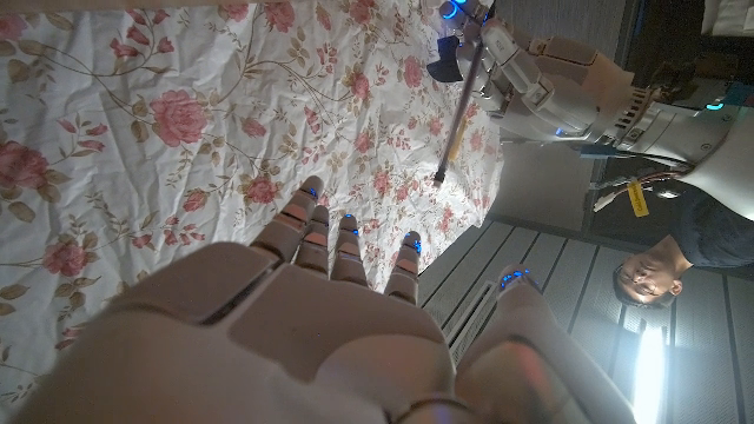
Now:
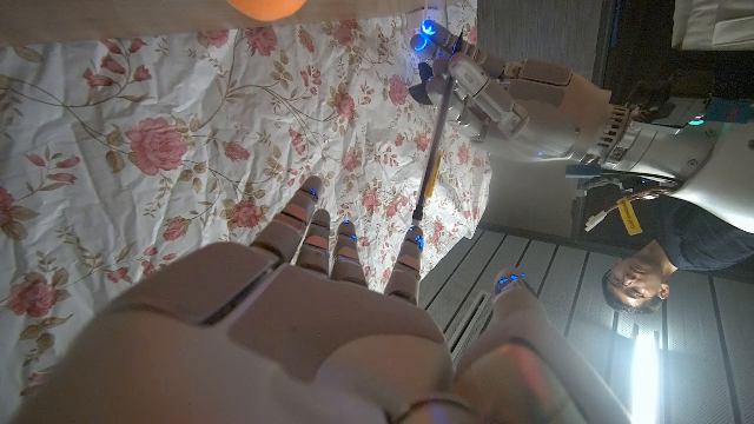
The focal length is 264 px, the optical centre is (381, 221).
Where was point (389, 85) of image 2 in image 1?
[404, 66]
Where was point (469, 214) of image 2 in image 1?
[479, 203]
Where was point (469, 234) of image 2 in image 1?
[478, 223]
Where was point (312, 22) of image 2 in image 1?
[330, 0]
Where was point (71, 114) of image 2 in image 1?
[99, 83]
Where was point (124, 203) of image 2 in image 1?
[148, 172]
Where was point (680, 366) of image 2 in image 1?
[686, 362]
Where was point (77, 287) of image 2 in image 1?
[105, 251]
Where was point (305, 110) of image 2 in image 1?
[321, 88]
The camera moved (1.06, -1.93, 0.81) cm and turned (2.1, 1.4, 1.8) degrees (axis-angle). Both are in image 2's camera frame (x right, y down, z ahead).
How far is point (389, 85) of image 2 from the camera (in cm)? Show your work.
In image 1: (404, 66)
Lens distortion: small, but non-square pixels can throw off triangulation
Estimated depth ≈ 73.4 cm
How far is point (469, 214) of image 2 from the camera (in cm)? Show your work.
In image 1: (479, 203)
Lens distortion: small
With the camera's turn undone = (479, 203) rotated by (-2.1, -1.4, -1.8) degrees = (471, 210)
Shift in y = 210 - 214 = -4 px, too small to triangulate
Estimated depth ≈ 119.9 cm
